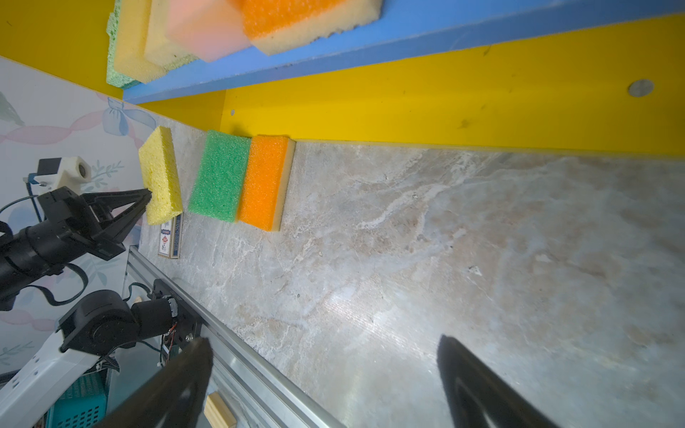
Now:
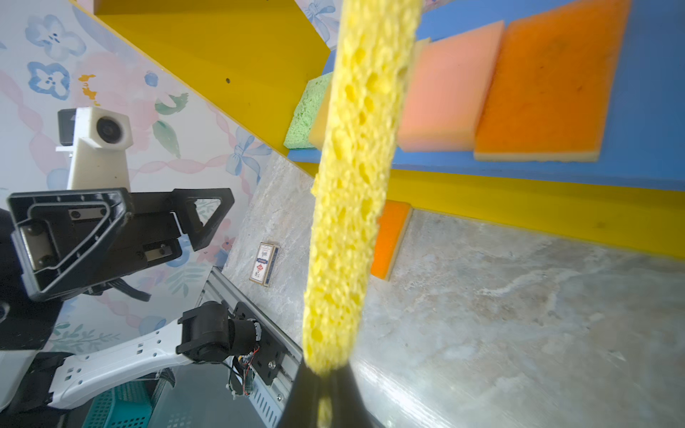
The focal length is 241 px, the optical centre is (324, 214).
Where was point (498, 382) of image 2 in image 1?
[375, 318]
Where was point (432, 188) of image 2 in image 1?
[308, 111]
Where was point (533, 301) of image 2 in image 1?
[405, 227]
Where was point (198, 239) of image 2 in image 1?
moved
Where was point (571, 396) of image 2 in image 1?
[434, 319]
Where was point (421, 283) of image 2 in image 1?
[308, 227]
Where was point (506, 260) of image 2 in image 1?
[381, 185]
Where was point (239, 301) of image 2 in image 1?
[156, 278]
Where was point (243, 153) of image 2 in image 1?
[124, 106]
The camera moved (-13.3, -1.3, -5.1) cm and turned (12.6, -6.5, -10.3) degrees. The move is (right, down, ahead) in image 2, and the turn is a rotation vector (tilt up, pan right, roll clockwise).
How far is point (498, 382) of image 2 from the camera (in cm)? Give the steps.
In image 1: (375, 318)
Lens distortion: small, but non-square pixels can throw off triangulation
Estimated depth ≈ 25.4 cm
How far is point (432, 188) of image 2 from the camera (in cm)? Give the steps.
In image 1: (308, 111)
Lens distortion: small, but non-square pixels can throw off triangulation
Estimated depth ≈ 36.3 cm
